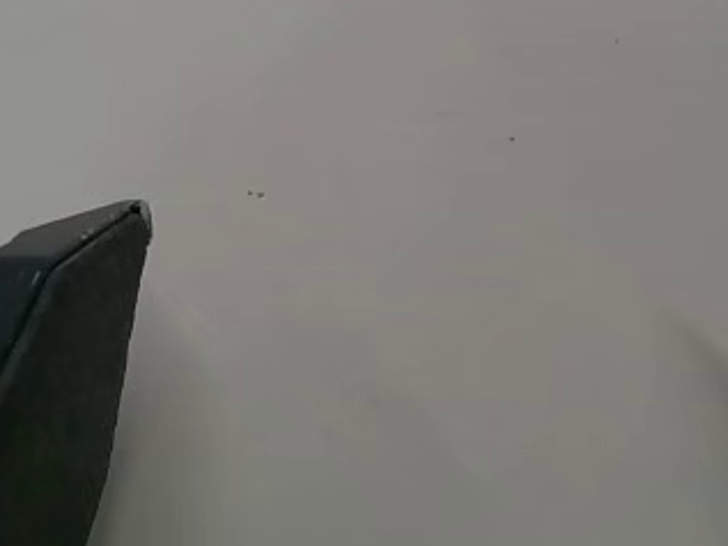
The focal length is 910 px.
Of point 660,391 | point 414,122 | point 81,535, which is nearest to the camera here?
point 81,535

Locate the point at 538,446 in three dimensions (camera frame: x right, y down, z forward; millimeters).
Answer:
(20, 20, 108)

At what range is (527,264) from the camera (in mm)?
130

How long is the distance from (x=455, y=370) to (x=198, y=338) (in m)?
0.032

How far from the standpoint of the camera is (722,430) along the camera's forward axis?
11.1 cm

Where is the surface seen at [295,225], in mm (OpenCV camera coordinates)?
(-10, -7, 131)

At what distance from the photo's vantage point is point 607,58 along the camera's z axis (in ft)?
0.577

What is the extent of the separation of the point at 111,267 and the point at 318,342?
33 millimetres

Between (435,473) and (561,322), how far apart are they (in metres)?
0.030

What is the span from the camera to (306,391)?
11.1 centimetres

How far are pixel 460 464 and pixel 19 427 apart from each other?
0.053 meters

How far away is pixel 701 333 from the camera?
0.123 m

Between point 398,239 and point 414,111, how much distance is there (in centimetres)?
3.4

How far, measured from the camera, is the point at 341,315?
0.393ft

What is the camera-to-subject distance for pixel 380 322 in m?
0.120

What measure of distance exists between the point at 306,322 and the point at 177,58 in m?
0.066

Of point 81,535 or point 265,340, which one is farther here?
point 265,340

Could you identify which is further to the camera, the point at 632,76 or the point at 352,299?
the point at 632,76

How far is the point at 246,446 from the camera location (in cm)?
10.5

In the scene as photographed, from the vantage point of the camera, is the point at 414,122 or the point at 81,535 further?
the point at 414,122

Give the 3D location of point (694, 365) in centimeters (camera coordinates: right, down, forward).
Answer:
(4.2, 1.2, 11.8)

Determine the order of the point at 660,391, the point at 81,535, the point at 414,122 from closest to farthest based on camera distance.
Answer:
the point at 81,535 < the point at 660,391 < the point at 414,122

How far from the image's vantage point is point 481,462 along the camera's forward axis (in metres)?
0.106
